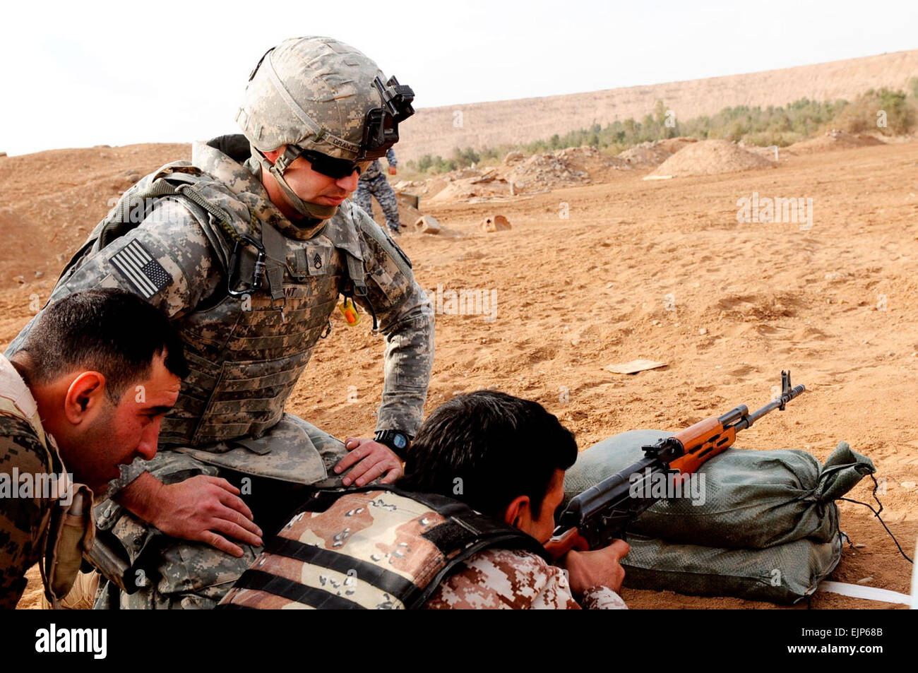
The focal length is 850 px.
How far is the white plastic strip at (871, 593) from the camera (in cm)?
310.5
